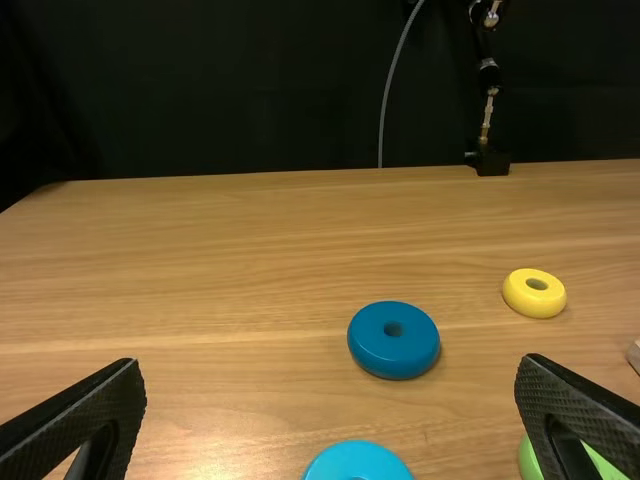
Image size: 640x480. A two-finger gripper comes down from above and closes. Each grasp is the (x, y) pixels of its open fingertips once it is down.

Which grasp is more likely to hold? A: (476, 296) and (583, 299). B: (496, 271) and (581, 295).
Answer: A

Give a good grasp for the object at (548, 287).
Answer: [[489, 286], [578, 313]]

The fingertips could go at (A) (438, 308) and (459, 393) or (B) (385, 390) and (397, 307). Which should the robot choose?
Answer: B

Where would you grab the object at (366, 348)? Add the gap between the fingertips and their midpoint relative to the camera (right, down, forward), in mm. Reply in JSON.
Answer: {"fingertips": [[334, 337], [452, 353]], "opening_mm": 87, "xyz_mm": [51, 80, 290]}

